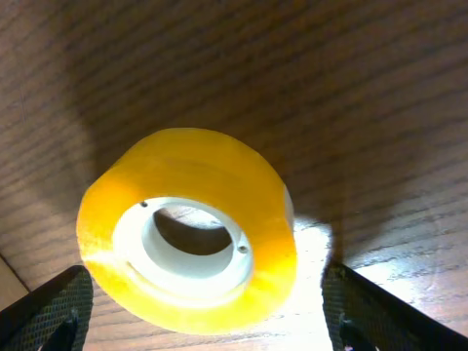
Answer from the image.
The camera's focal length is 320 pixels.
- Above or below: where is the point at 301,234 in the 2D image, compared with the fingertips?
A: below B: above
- B
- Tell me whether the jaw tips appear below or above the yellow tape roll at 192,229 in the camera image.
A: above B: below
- B
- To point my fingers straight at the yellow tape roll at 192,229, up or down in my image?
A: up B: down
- A
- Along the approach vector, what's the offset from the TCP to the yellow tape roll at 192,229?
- 0.4 inches
